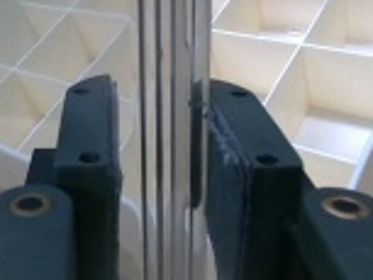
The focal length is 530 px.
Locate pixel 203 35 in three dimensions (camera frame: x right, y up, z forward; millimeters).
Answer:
(2, 16, 82)

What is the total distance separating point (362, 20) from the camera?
1.072 feet

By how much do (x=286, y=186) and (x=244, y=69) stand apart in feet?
0.804

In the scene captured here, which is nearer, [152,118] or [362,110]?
[152,118]

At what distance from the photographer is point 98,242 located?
0.080 m

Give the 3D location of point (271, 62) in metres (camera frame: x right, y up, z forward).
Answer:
(0.046, 0.044, 0.302)

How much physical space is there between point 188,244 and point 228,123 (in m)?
0.022

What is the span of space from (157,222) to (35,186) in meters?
0.025

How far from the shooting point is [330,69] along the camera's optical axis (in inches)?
11.20

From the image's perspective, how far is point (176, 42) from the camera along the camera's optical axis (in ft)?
0.262

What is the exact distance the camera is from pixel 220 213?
87 mm

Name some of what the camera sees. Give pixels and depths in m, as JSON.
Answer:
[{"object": "tray", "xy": [276, 18], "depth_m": 0.354}, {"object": "lid", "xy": [167, 100], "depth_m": 0.083}]

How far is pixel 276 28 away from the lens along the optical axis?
1.176ft

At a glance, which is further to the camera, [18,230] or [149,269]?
[149,269]

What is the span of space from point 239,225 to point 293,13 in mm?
287

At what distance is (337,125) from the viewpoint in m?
0.303

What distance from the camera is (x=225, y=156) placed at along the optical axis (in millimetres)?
84

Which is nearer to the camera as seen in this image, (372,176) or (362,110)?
(372,176)
